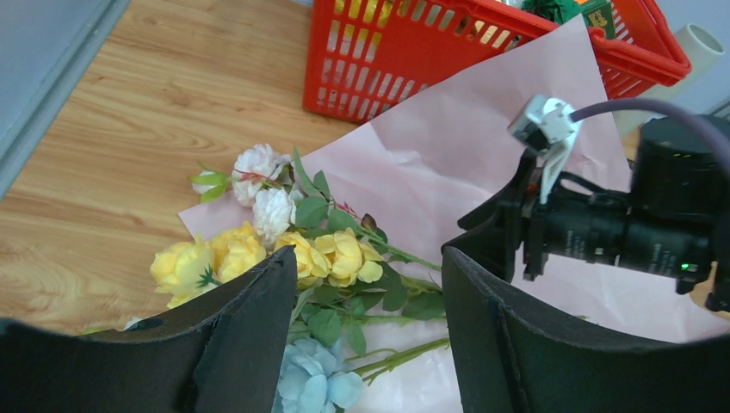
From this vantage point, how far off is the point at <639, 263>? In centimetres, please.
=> 27.8
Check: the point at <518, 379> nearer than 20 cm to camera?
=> Yes
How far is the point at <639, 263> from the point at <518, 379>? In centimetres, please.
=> 26.7
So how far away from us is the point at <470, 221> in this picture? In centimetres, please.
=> 41.5
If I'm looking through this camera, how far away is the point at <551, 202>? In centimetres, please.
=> 30.2
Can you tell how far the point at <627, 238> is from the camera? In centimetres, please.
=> 27.6
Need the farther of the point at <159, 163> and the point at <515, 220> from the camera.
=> point at <159, 163>
